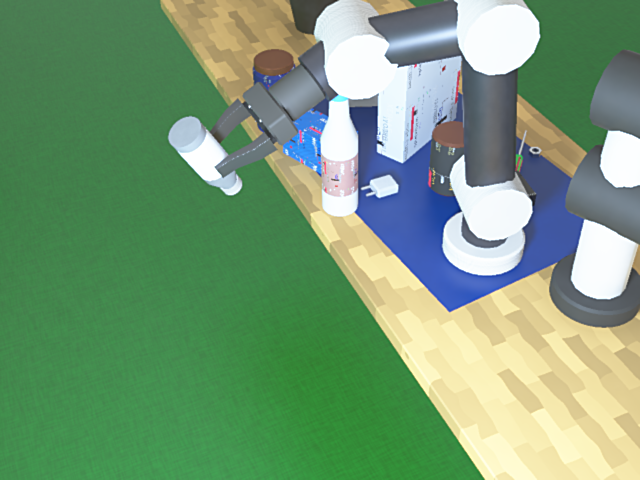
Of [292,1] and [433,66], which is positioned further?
[292,1]

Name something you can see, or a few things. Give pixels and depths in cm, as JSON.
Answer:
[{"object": "box", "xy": [416, 106], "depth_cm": 149.7}]

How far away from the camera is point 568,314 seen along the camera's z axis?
49.27 inches

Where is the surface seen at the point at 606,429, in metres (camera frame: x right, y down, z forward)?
(0.371, 0.245, 1.114)

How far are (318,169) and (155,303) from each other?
0.815m

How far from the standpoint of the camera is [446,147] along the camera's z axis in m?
1.403

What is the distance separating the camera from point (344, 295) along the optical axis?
7.131 feet

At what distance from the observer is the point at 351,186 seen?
1408 mm

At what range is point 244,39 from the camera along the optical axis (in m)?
1.898

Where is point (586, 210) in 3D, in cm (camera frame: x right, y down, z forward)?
(35.6, -3.9, 115.1)

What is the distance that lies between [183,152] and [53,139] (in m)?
1.737

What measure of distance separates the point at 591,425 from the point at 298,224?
1358 millimetres

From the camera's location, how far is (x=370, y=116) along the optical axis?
1.660 metres

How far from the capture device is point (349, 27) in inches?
44.18

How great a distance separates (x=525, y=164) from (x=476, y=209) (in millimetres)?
336

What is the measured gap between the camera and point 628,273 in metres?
1.226

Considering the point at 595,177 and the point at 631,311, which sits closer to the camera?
the point at 595,177

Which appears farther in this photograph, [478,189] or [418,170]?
[418,170]
